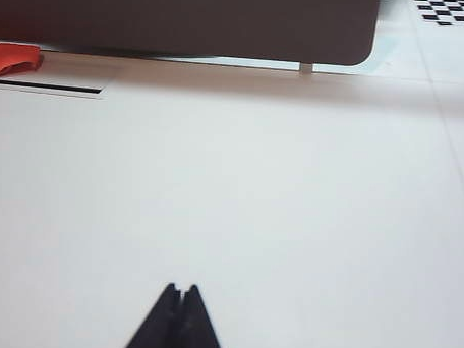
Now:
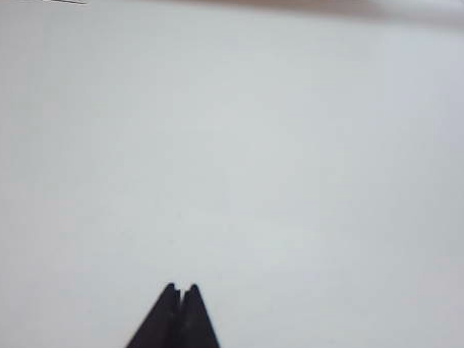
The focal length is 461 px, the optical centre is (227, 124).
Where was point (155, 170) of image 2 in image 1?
[165, 265]
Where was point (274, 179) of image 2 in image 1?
[261, 270]
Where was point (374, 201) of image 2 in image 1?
[341, 289]
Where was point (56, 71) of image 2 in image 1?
[81, 171]
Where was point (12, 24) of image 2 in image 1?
[42, 124]
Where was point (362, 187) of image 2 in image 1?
[332, 276]
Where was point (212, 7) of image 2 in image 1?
[211, 97]
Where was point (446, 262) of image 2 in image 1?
[394, 342]
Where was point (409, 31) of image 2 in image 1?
[381, 115]
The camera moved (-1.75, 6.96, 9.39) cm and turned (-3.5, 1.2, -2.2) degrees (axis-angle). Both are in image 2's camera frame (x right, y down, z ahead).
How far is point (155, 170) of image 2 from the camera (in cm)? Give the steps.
Match in image 1: (165, 265)
Lens distortion: small
Corrected for the turn = (165, 265) rotated by (3.5, -1.2, 2.2) degrees = (151, 233)
Parallax in y = 233 - 170 = 63 px
Pixels from centre = 233 - 124 = 109 px
Depth = (focal length · move down - pixels from centre · move ahead) / parallax = (461 · 6.96 - 109 · 9.39) / 63 = (3208.56 - 1023.51) / 63 = 2185.05 / 63 = 34.7 cm
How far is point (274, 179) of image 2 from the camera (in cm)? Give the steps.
Match in image 1: (261, 270)
Lens distortion: small
Corrected for the turn = (261, 270) rotated by (3.5, -1.2, 2.2) degrees = (246, 240)
Parallax in y = 240 - 179 = 61 px
Pixels from centre = 240 - 124 = 116 px
Depth = (focal length · move down - pixels from centre · move ahead) / parallax = (461 · 6.96 - 116 · 9.39) / 61 = (3208.56 - 1089.24) / 61 = 2119.32 / 61 = 34.7 cm
